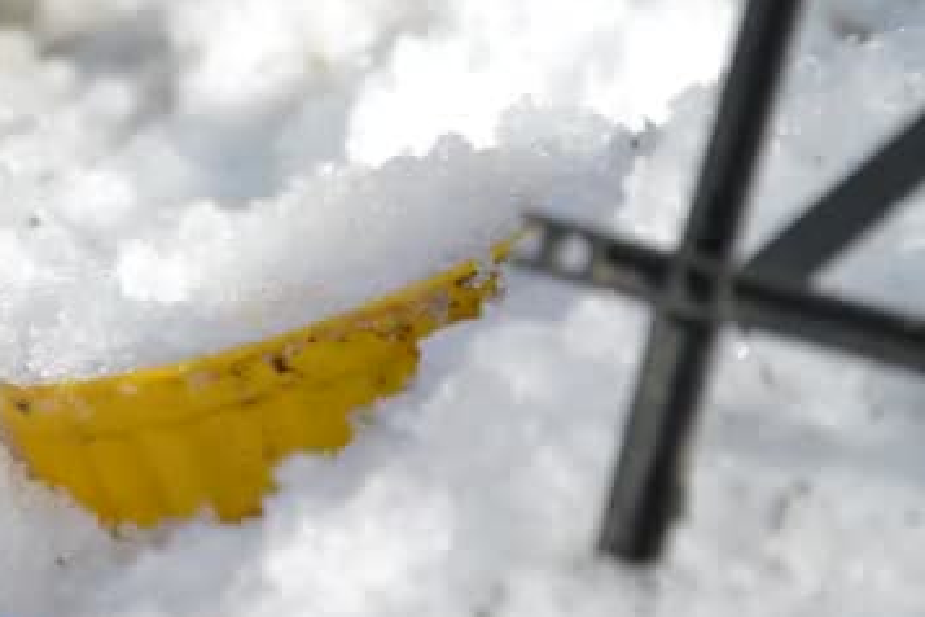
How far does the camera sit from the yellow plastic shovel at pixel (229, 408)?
0.578 m
